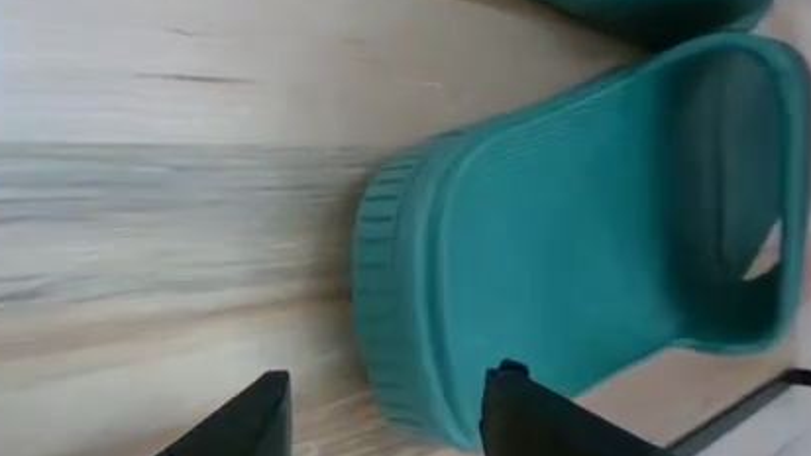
How far away from the fingertips is the green slide at (564,230)?
A) 455mm
B) 101mm
C) 276mm
D) 167mm
=> B) 101mm
